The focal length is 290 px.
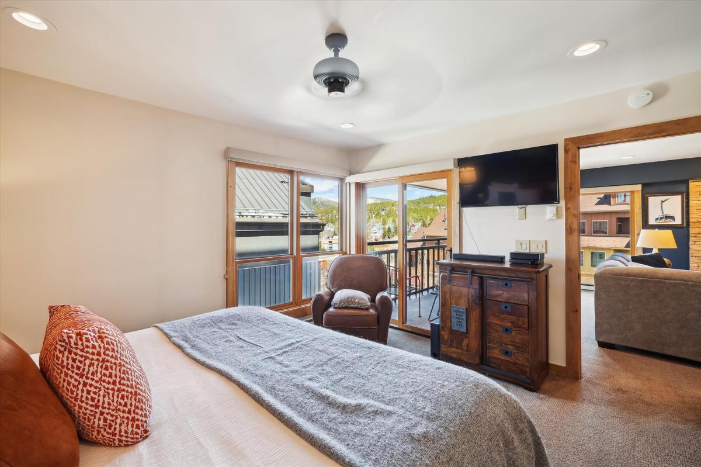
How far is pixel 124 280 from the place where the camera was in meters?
2.57

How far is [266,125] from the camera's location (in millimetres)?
3326

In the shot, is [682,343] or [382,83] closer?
[382,83]

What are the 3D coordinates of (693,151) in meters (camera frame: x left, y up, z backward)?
(-5.40, 1.30, -4.63)

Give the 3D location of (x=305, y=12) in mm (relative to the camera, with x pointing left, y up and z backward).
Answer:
(242, 1182, -1572)

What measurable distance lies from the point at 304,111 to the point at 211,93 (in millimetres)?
834

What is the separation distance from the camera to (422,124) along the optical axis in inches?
129

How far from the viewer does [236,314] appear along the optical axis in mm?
2174

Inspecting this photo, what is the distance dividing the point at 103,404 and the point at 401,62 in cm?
234

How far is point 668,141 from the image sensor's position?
395 centimetres

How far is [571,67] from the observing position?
2121 mm

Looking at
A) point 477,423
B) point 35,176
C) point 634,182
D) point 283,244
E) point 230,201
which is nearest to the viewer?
point 477,423

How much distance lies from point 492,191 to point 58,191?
3.80m

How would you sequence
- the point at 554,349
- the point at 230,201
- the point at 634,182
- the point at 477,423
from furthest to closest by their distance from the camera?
the point at 634,182, the point at 230,201, the point at 554,349, the point at 477,423

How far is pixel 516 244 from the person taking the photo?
2961 mm

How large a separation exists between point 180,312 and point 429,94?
3.09 metres

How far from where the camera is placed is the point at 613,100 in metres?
2.48

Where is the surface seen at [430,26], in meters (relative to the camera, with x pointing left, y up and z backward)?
(-0.46, 1.19, -1.69)

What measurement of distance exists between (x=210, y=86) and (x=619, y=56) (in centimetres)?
298

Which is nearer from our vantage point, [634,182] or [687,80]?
[687,80]

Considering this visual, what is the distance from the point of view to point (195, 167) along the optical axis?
2.99 meters

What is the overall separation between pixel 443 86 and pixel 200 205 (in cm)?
256

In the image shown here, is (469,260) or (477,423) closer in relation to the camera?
(477,423)
